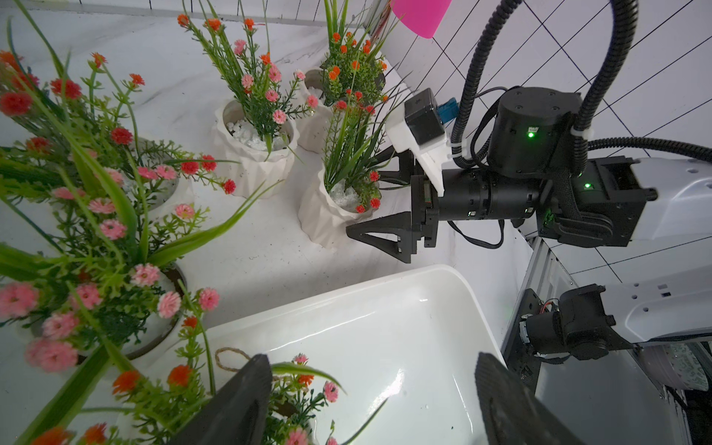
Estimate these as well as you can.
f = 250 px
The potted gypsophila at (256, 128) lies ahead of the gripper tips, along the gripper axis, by 21.2 centimetres.
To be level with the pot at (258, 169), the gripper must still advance 20.4 centimetres.
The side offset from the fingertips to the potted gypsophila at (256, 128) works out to 11.6 centimetres left.
